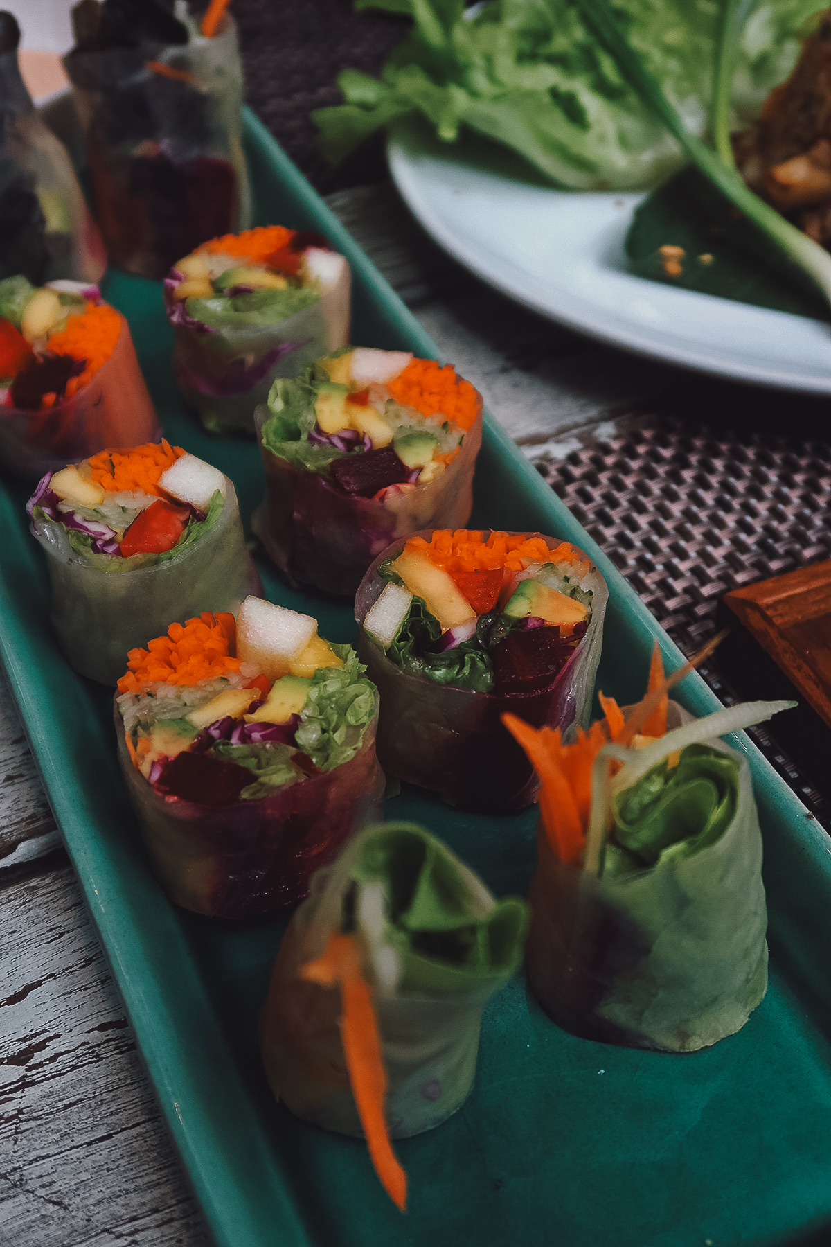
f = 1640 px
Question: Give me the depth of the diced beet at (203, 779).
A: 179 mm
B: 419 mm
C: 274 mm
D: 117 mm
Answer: C

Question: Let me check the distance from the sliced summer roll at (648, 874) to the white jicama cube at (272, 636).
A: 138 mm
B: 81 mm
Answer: B

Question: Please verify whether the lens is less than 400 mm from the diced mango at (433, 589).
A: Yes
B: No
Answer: A

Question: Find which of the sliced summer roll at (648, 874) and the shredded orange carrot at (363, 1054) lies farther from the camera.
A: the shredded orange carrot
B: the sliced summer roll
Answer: B

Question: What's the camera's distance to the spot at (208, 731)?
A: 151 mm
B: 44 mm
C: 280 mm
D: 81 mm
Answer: C

